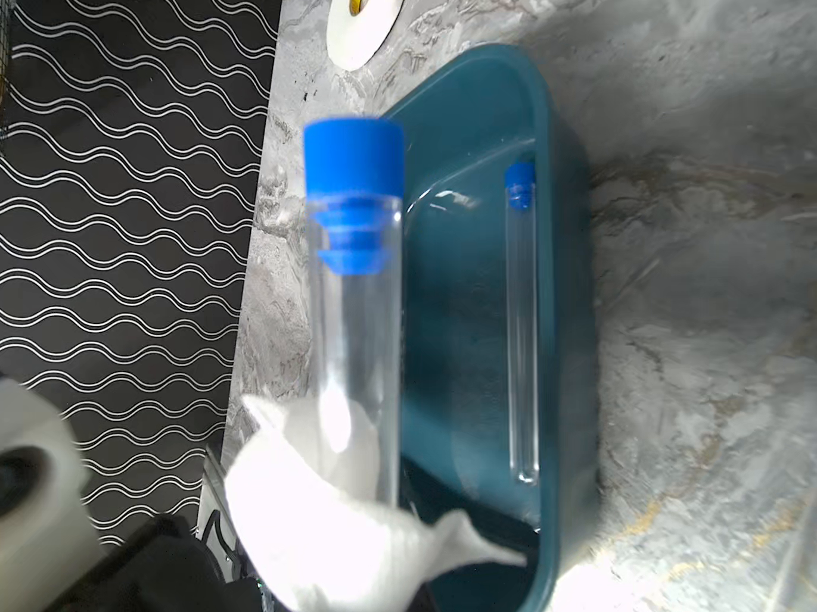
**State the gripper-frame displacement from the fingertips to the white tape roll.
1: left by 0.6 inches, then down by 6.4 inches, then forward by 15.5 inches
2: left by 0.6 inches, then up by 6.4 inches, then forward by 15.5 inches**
2

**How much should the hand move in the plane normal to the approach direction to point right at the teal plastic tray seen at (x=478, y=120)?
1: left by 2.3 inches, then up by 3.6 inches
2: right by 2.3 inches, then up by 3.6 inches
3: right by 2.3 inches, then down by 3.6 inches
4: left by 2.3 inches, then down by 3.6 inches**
2

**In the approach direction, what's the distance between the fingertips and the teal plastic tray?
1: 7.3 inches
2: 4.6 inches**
1

